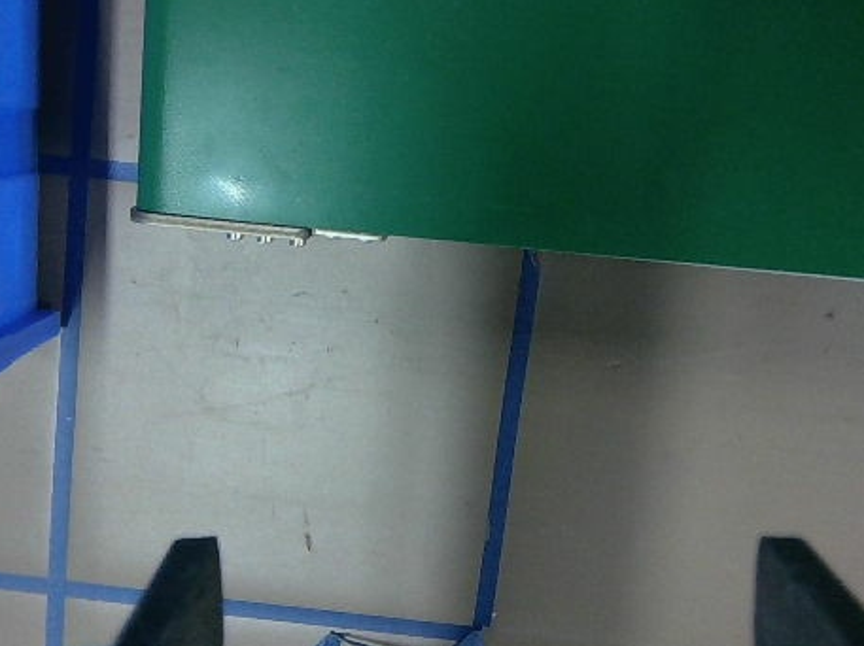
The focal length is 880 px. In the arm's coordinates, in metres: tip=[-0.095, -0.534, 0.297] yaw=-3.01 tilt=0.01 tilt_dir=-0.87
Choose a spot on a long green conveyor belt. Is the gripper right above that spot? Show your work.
Long green conveyor belt: at (382, 57)
Spot straight below the gripper: (459, 287)
Gap right in the image ≈ -0.033 m
Gap up in the image ≈ 0.113 m
Image right, in the arm's axes = (cos(yaw), sin(yaw)) = (cos(-3.01), sin(-3.01)) = (-0.991, -0.131)
Image up, in the arm's axes = (-sin(yaw), cos(yaw)) = (0.131, -0.991)
Move = gap right × image right + gap up × image up = -0.033 × (-0.991, -0.131) + 0.113 × (0.131, -0.991) = (0.048, -0.108) m
Goal = tip + move = (-0.095, -0.534) + (0.048, -0.108) = (-0.047, -0.642) m
Length of the move = √(0.048² + (-0.108)²) = 0.118 m
Lined up (within 0.02 m)? 0.118 ≥ 0.02, so no
